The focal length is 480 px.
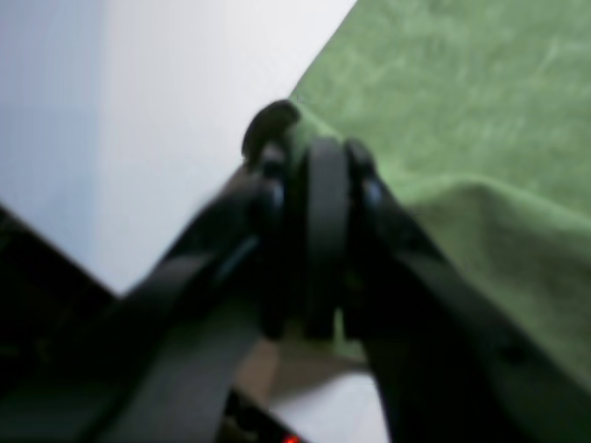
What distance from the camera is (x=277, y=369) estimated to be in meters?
0.16

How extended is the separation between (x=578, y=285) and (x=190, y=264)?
0.453 ft

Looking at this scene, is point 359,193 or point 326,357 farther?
point 326,357

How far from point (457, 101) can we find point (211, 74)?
0.09m

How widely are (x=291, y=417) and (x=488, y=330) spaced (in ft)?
0.35

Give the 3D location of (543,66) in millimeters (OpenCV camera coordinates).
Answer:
(97, -60, 181)

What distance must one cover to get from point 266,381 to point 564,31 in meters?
0.17

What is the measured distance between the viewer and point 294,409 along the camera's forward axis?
0.518 feet

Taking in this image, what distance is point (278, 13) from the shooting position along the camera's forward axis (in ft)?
0.60

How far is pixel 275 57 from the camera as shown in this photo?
0.585 ft

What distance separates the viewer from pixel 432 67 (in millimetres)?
180

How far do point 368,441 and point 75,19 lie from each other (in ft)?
0.60

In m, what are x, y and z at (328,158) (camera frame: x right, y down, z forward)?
(0.008, -0.014, 0.107)

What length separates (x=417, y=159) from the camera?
17.4 cm

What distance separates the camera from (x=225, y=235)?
0.283ft

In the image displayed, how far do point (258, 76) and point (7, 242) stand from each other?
2.956 feet

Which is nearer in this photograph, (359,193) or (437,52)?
(359,193)

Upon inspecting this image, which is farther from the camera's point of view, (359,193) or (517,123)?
(517,123)

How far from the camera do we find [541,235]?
6.23 inches

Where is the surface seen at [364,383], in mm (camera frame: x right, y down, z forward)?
(23, 53, 159)

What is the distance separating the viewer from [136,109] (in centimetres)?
17.4
